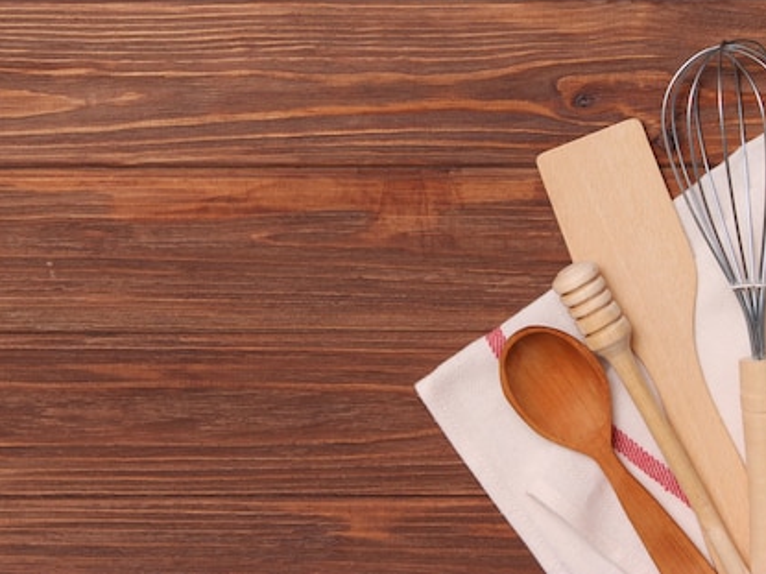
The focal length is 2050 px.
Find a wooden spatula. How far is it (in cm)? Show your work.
Location: (648, 290)
Endpoints: (589, 135), (748, 556)
Size in pixels = sqrt((748 - 589)^2 + (556 - 135)^2) = 450 px
Physical size ≈ 22.6 cm
Depth = focal length * physical size / size in pixels = 2050 * 22.6 / 450 = 103.0 cm
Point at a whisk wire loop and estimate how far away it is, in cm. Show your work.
Location: (731, 167)
Endpoints: (720, 45), (757, 355)
Size in pixels = sqrt((757 - 720)^2 + (355 - 45)^2) = 312 px
Physical size ≈ 15.8 cm
Depth = focal length * physical size / size in pixels = 2050 * 15.8 / 312 = 103.8 cm
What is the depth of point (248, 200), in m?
1.043
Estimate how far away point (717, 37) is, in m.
1.037
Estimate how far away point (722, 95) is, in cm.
103.8
